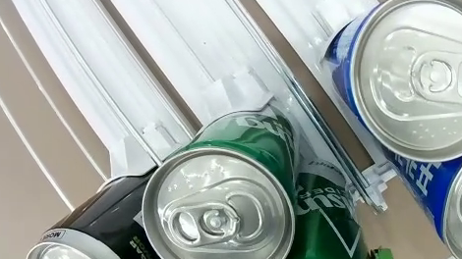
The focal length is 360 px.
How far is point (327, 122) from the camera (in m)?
0.236
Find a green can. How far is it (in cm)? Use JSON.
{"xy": [219, 215], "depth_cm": 11.2}
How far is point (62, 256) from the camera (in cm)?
12.2
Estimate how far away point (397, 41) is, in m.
0.092
